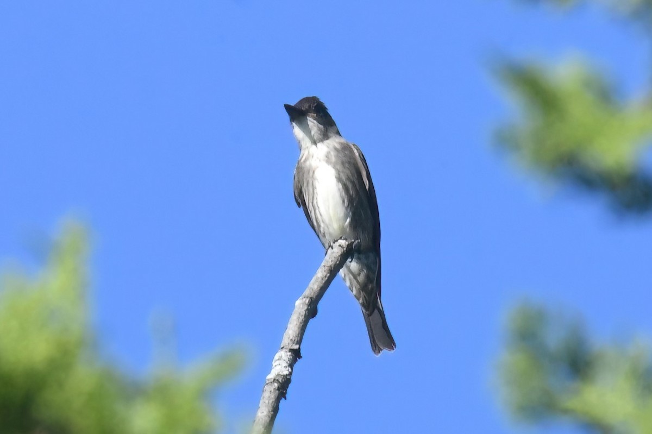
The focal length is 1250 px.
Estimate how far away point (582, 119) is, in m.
0.38
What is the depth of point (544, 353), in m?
0.45
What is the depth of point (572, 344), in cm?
44.2
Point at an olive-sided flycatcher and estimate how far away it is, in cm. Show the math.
Pixel: (342, 206)
Edges: (304, 98), (388, 348)
Size in the image = √((388 − 304)² + (348 − 98)²) = 264 px
True size ≈ 17.3 cm
Distance = focal length × true size / size in the image = 1250 × 17.3 / 264 = 81.9 cm
